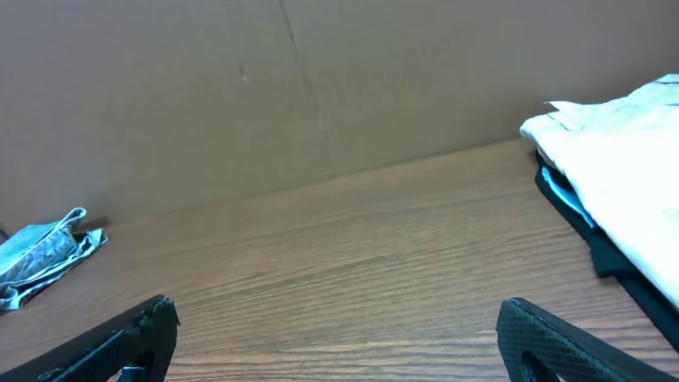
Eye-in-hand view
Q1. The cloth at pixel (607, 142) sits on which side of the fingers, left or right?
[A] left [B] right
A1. [B] right

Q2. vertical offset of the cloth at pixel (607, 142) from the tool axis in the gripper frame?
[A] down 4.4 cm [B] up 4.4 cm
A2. [A] down 4.4 cm

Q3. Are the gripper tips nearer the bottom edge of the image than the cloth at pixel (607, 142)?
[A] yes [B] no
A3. [A] yes

